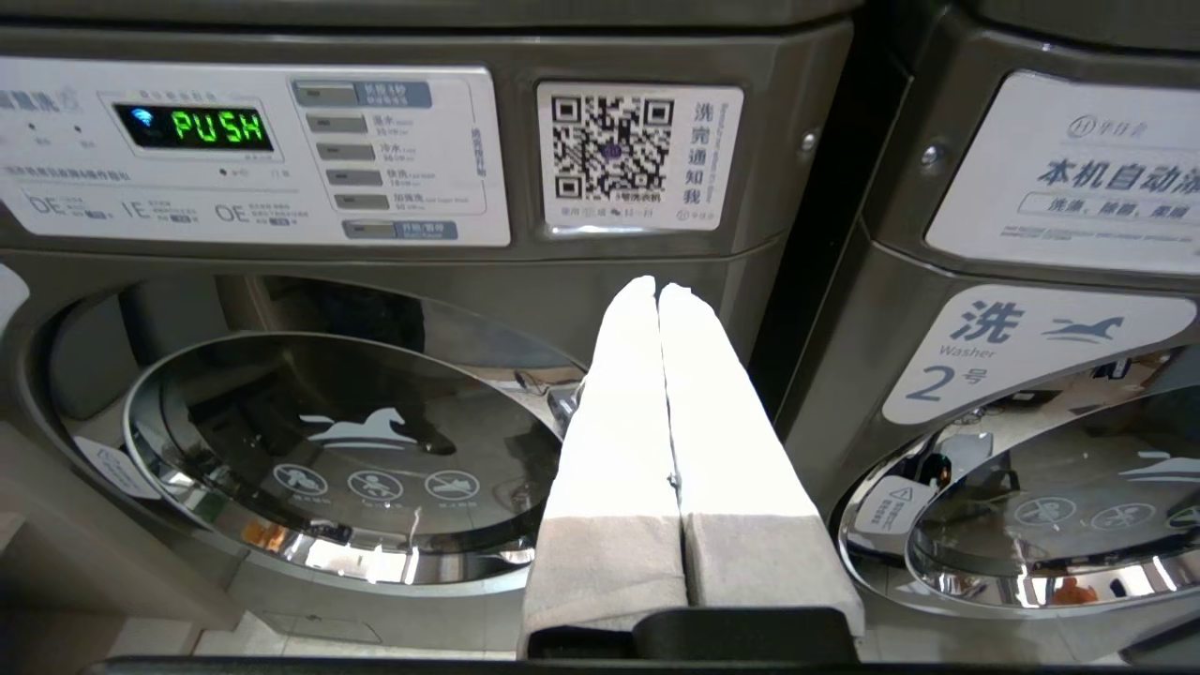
Turned upside down by a half turn, would the image show the green PUSH display in its left half? Answer: No
If a hand at the photo's centre reaches for the green PUSH display, does it go right or left? Answer: Left
